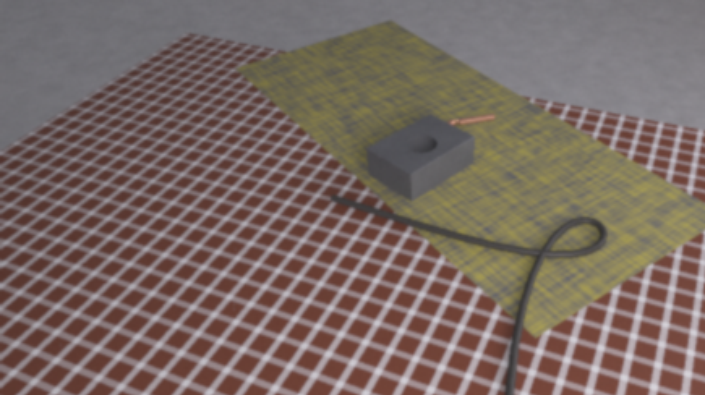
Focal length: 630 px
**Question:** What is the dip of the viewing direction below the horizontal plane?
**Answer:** 38 degrees

